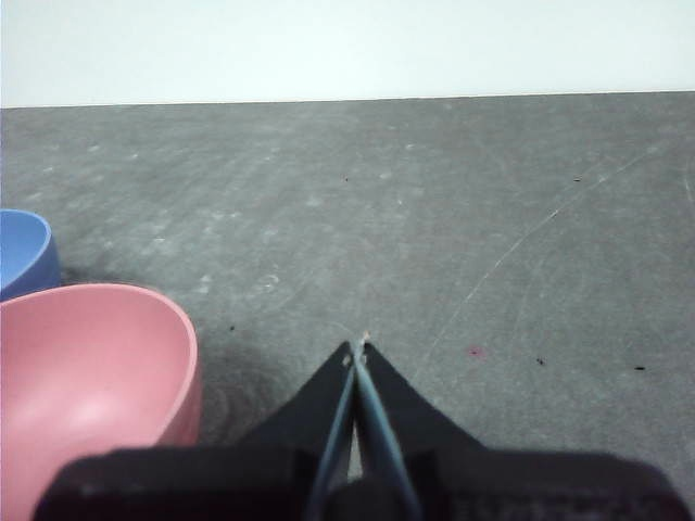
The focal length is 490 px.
In this picture, how far from the camera is pixel (299, 125) (cm)? Round it. -> 67 centimeters
what is distance of pixel (32, 54) to the camera
(in cm) Round it. -> 82 centimeters
between pixel (291, 99) and pixel (341, 143) which is further from camera -> pixel (291, 99)
Is pixel (547, 419) more in the foreground than pixel (484, 493)? -> no
Does the gap between the lens and pixel (568, 17) exceed 40 centimeters? -> yes
So how far is pixel (341, 143) from pixel (299, 125) (cm)? Round it. -> 10 centimeters
What distance separates pixel (32, 54) from pixel (291, 99) (cm)? Round it. -> 45 centimeters
Please determine how far apart pixel (547, 419) and pixel (484, 493) are. (in cm) Round it. -> 22 centimeters
